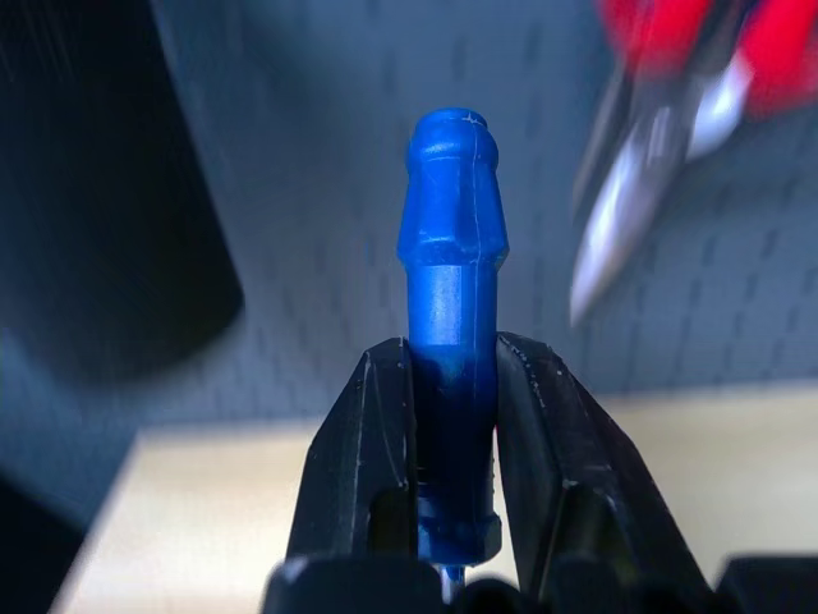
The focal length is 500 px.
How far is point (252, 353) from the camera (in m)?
0.288
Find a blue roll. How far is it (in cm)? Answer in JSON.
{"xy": [453, 243], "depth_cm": 9.1}
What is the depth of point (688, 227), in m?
0.210
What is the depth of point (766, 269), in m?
0.222
